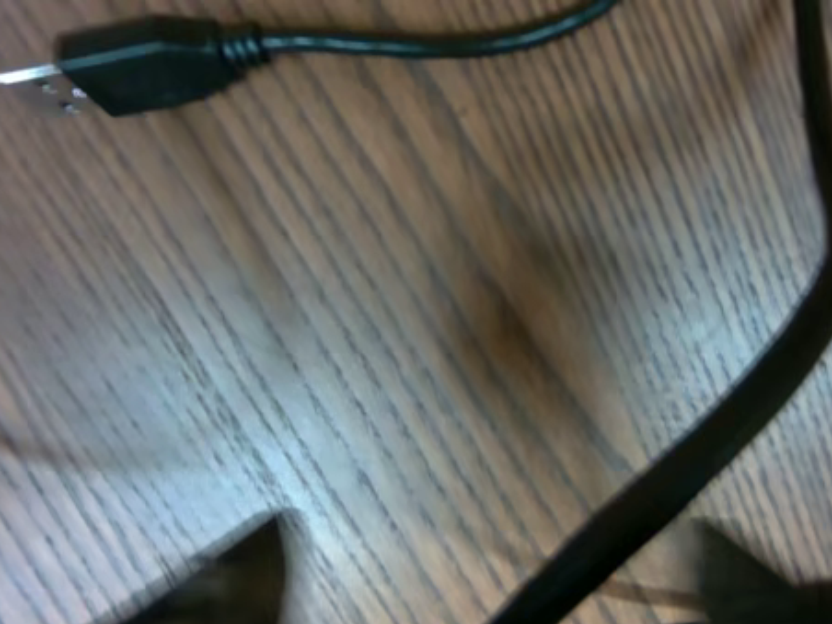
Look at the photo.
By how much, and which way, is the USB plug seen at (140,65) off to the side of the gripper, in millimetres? 69 millimetres to the left.
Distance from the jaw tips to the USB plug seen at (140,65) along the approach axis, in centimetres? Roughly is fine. Roughly 5 centimetres.
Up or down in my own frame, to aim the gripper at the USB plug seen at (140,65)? Up.
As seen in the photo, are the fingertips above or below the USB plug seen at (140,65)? Below.
